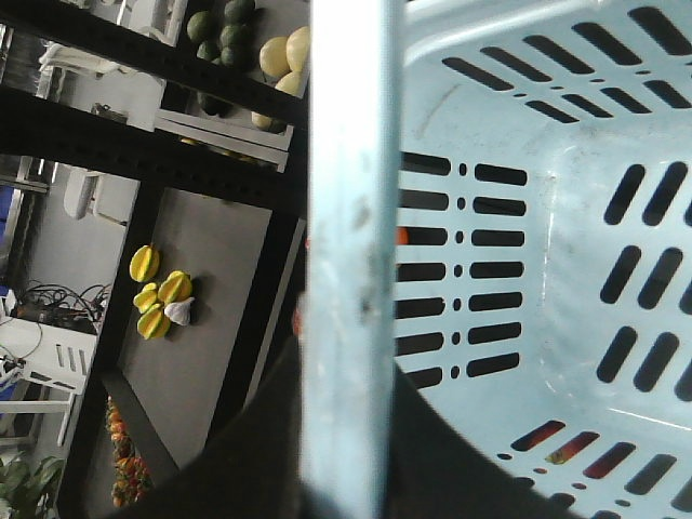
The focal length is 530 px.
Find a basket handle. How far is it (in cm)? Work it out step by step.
Pixel: (348, 216)
Opposite edges: (307, 258), (395, 260)
Apparent span = √((395 - 307)² + (260 - 258)²) = 88 px
Physical span ≈ 1.3 cm
Depth = focal length × physical span / apparent span = 530 × 1.3 / 88 = 7.8 cm
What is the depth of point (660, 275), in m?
0.263
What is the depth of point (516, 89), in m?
0.236
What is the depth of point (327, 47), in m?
0.079
